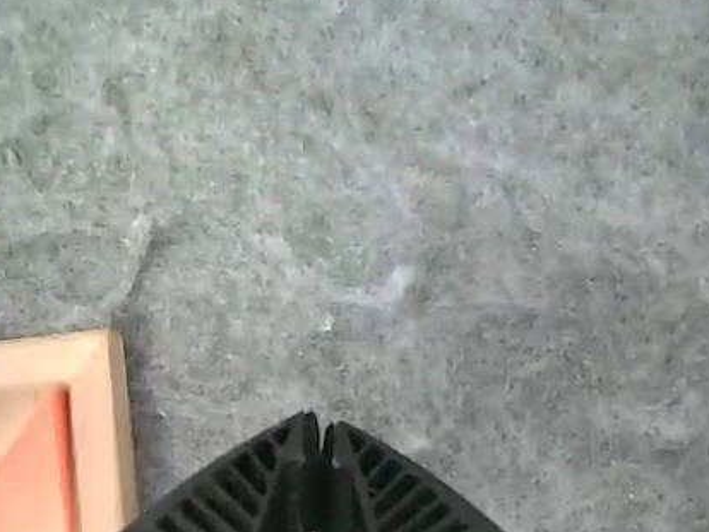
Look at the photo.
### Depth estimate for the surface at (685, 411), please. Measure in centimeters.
17.4cm

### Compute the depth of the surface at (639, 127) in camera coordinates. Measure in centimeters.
18.4cm

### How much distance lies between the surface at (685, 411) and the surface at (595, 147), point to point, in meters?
0.065m

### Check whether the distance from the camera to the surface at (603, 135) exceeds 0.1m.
yes

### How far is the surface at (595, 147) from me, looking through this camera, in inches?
7.2in

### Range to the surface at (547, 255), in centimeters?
18.0cm

